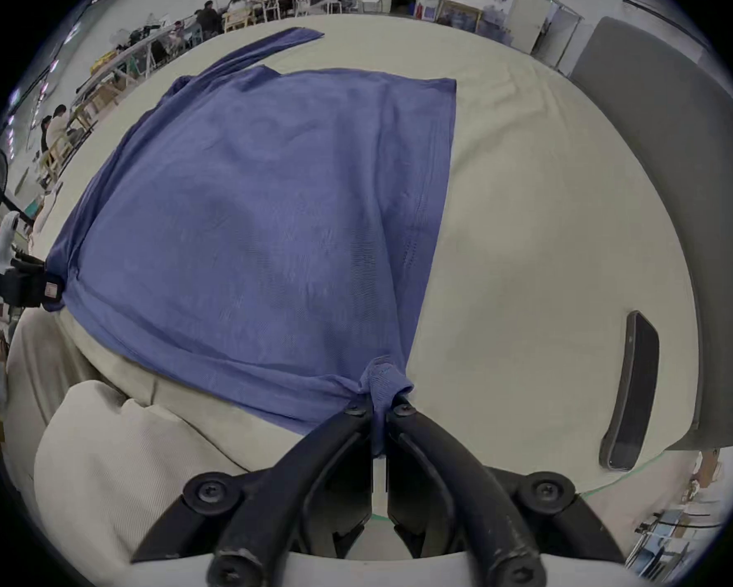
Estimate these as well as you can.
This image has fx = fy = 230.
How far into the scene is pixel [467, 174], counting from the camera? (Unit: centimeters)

17.0 centimeters

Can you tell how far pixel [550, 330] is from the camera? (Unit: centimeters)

14.2 centimeters

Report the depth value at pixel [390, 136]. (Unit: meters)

0.174 meters

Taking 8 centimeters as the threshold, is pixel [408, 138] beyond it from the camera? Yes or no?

yes

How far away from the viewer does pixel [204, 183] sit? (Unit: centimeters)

13.0 centimeters

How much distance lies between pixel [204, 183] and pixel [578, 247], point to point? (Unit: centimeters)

31.9 centimeters

